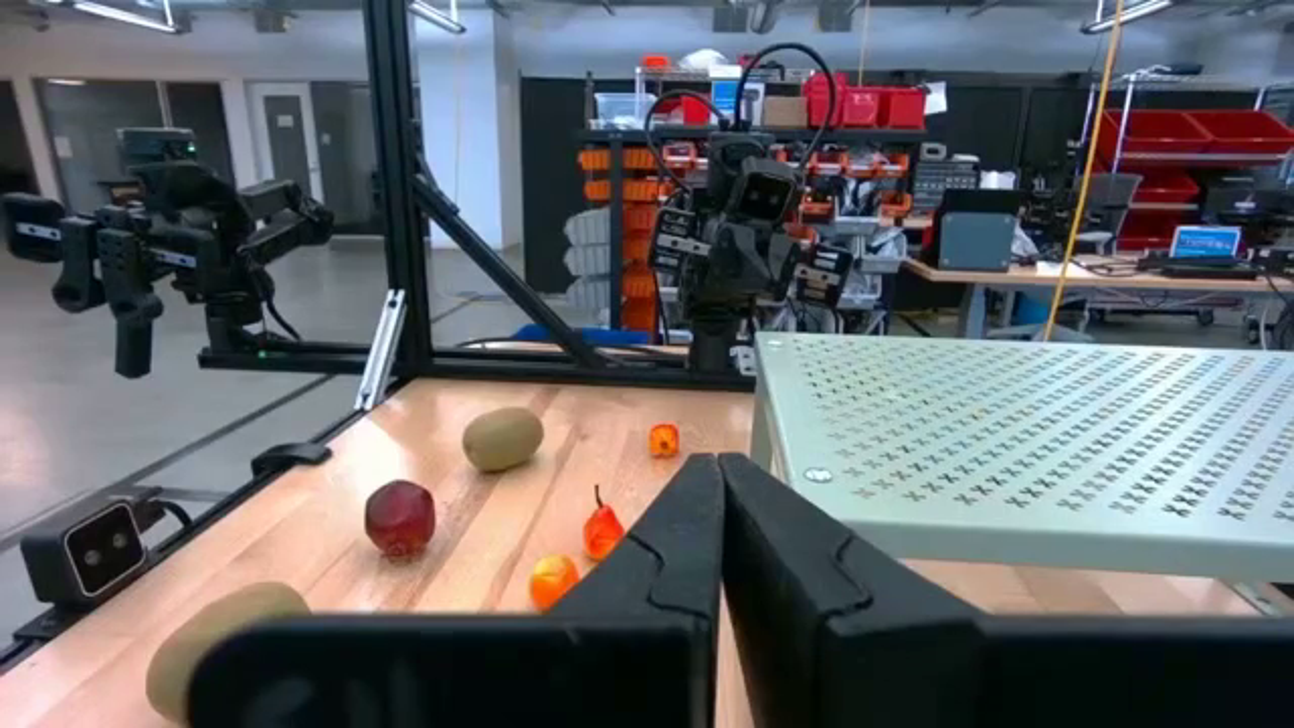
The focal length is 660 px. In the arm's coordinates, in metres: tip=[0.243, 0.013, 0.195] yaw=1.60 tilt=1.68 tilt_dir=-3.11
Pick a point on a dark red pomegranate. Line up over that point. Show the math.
Dark red pomegranate: at (401, 506)
Where the gripper would land: below the image
Offset right in the image: about -0.171 m
Offset up in the image: about 0.287 m
Image right, in the arm's axes = (cos(yaw), sin(yaw)) = (cos(1.60), sin(1.60)) = (-0.029, 1.000)
Image up, in the arm's axes = (-sin(yaw), cos(yaw)) = (-1.000, -0.029)
Move = offset right * image right + offset up * image up = -0.171 * (-0.029, 1.000) + 0.287 * (-1.000, -0.029) = (-0.282, -0.179) m
Goal = tip + move = (0.243, 0.013) + (-0.282, -0.179) = (-0.039, -0.166) m
Distance to move = sqrt((-0.282)^2 + (-0.179)^2) = 0.334 m
Lined up already (within 0.02 m)? 0.334 >= 0.02, so no
